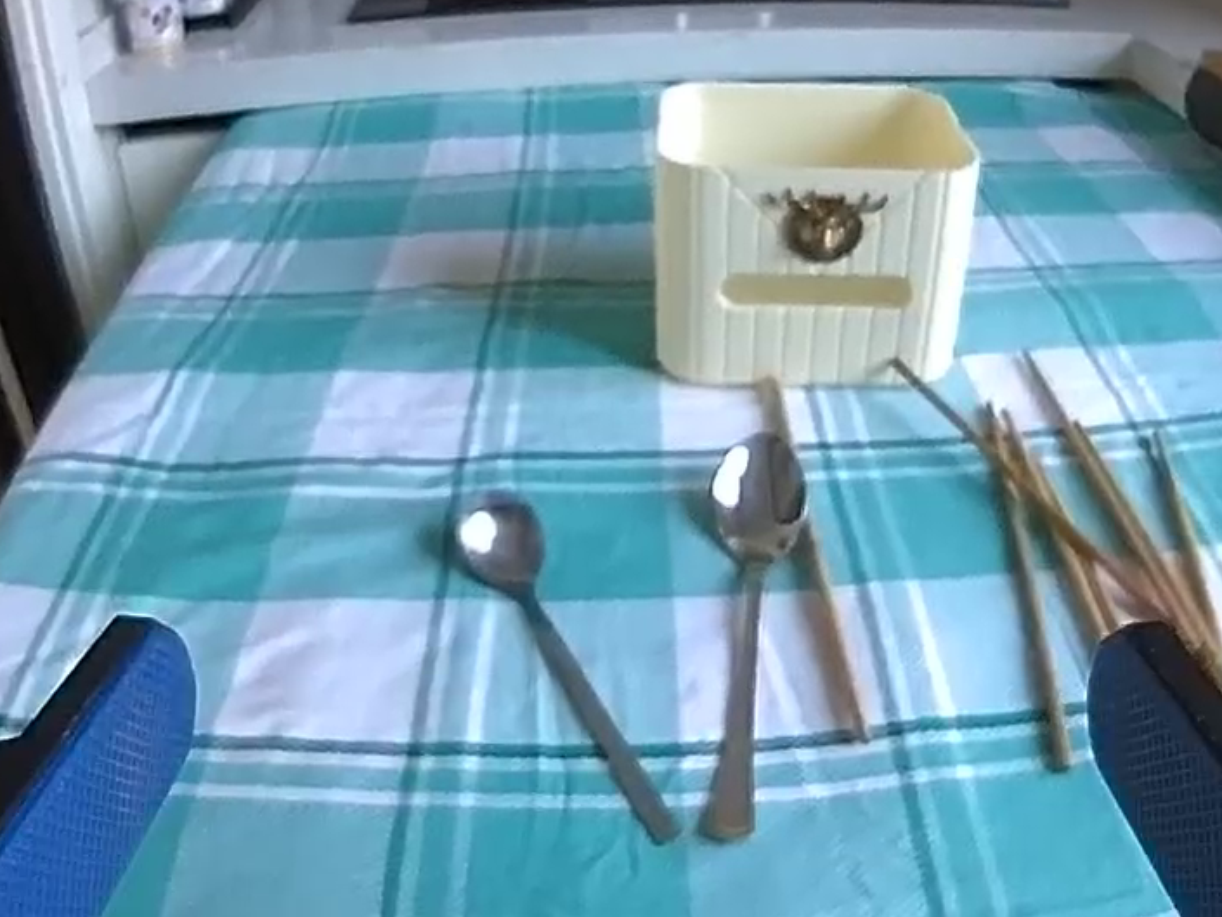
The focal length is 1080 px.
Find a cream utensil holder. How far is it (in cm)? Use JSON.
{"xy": [812, 214], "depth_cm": 50.9}
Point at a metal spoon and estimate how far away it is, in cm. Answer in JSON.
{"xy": [503, 541], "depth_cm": 44.2}
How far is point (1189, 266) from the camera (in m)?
0.674
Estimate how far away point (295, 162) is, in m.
0.852
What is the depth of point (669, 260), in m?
0.540
